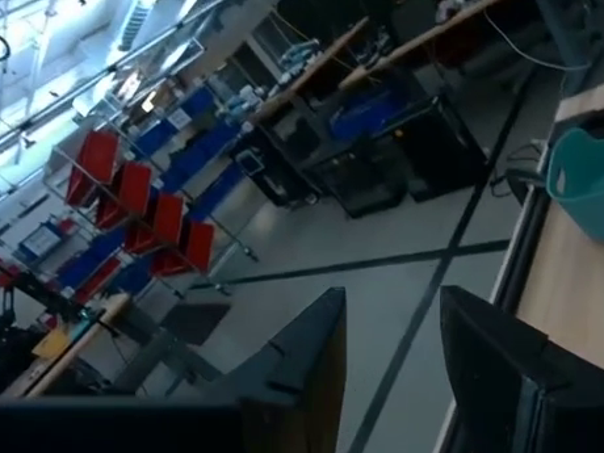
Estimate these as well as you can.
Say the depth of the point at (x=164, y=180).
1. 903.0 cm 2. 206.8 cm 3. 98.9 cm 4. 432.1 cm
4
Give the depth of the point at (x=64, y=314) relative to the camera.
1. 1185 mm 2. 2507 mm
2
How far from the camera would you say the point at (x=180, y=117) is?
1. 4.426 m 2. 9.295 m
1
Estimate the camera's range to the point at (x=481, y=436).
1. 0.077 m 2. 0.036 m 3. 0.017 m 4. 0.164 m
1
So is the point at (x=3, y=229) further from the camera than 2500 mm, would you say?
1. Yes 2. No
1
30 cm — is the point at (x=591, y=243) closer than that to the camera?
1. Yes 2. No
2
